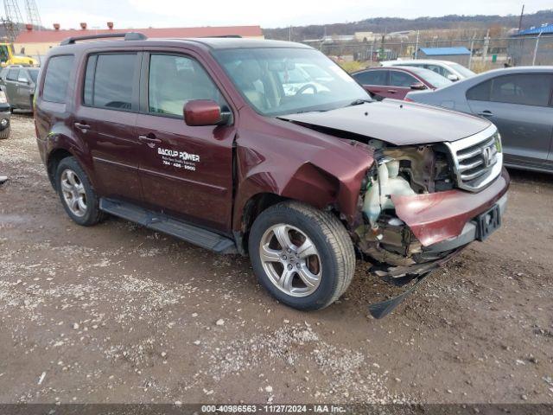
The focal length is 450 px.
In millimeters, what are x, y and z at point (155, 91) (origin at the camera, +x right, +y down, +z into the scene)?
(-1048, -1010, 3896)

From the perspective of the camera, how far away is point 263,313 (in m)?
3.35

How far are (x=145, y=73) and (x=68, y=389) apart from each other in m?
2.60

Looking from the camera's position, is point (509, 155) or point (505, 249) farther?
point (509, 155)

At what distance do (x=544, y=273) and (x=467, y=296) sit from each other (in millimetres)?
864

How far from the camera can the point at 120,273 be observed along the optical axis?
13.2 feet

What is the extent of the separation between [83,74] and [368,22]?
78.4 metres

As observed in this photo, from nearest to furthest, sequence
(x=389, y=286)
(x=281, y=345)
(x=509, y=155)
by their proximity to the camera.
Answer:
(x=281, y=345) → (x=389, y=286) → (x=509, y=155)

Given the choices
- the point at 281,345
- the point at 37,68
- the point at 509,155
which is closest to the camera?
the point at 281,345

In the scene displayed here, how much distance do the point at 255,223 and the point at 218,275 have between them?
2.74 ft

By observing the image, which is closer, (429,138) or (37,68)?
(429,138)

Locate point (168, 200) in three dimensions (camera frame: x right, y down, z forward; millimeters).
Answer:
(-949, -65, 3953)

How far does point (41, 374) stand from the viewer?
9.07 ft

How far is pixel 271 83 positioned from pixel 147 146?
121cm

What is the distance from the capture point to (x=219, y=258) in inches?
169

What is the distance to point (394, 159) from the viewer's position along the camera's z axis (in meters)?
2.97

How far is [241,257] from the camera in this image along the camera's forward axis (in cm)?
430

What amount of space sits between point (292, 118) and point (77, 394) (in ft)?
7.39

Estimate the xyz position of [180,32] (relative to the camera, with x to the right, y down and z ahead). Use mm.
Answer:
(-12371, -22468, 57562)

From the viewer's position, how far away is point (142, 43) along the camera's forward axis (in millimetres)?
4023

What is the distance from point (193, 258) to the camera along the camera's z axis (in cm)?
430

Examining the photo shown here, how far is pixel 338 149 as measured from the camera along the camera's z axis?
9.37 feet

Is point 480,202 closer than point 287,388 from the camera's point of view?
No
